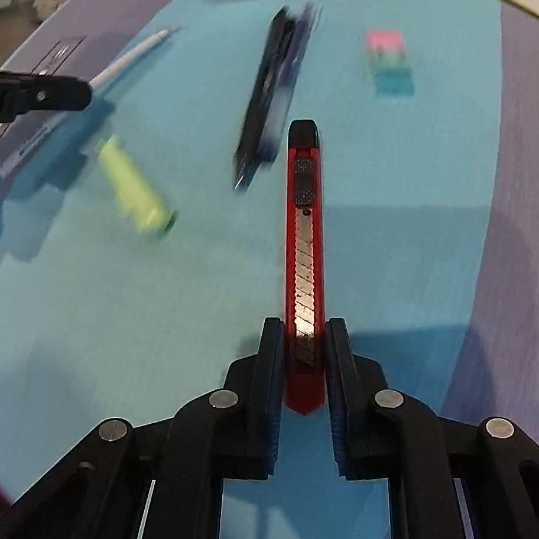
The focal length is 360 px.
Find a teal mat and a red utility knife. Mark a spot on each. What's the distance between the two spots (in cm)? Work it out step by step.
Teal mat: pixel (165, 304), depth ≈ 13.5 cm
Red utility knife: pixel (304, 210), depth ≈ 14.0 cm
Difference in the image plane ≈ 6.7 cm
Depth difference = 14.0 − 13.5 = 0.5 cm
Total distance = √(difference in the image plane² + depth difference²) = √(6.7² + 0.5²) = 6.7 cm
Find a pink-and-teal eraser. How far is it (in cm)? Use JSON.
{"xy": [389, 62], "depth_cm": 16.9}
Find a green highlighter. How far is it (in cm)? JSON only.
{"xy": [131, 189], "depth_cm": 15.0}
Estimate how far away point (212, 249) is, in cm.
14.4
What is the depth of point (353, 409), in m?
0.074
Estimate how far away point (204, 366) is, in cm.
12.4
